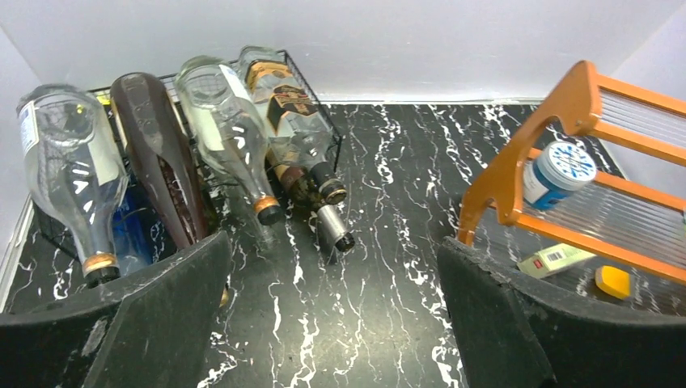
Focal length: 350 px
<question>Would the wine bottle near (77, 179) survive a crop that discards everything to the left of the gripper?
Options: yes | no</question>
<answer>no</answer>
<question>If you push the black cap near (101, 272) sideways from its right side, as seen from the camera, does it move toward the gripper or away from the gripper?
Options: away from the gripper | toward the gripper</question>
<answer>away from the gripper</answer>
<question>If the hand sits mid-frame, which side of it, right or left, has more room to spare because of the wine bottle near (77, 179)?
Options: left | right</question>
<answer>right</answer>
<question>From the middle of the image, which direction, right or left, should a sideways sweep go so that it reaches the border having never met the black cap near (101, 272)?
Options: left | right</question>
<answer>right</answer>
